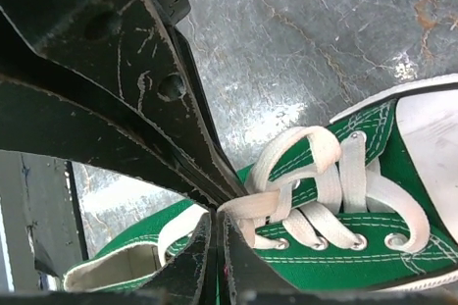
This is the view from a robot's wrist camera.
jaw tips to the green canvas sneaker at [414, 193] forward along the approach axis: 1.4 cm.
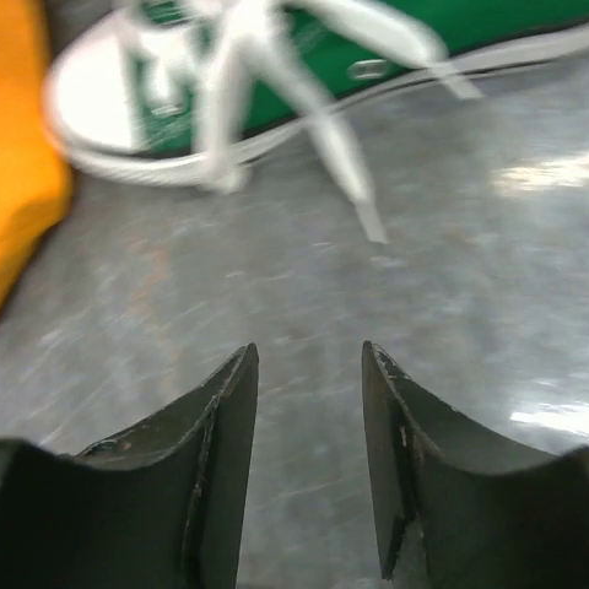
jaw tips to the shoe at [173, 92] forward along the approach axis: 9.9 cm.
